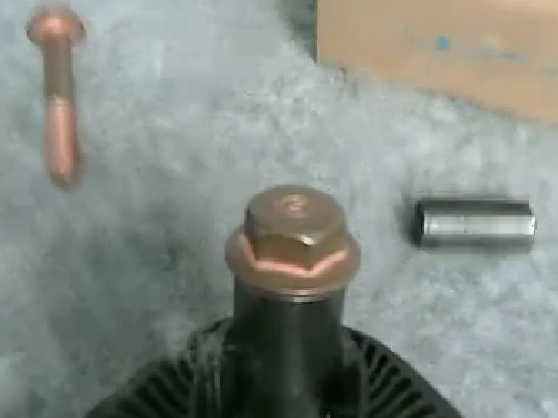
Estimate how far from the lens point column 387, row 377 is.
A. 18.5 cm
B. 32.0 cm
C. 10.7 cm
C. 10.7 cm
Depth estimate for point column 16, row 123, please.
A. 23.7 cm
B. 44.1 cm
A. 23.7 cm
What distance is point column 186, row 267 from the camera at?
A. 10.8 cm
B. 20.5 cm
B. 20.5 cm
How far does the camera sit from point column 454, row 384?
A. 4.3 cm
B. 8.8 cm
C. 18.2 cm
C. 18.2 cm
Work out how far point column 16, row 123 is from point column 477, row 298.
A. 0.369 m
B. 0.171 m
B. 0.171 m
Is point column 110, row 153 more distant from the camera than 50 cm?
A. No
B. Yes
A. No
